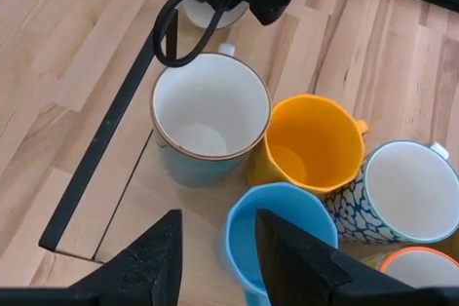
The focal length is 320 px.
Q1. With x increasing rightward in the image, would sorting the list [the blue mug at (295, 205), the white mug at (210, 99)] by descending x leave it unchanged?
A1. yes

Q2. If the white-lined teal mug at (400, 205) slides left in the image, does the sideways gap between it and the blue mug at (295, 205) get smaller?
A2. yes

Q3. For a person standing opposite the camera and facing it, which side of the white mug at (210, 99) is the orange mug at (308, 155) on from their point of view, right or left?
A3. left

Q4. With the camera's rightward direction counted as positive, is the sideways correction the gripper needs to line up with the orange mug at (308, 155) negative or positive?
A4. positive

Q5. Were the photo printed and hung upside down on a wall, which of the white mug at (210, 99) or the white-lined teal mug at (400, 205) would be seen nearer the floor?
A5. the white mug

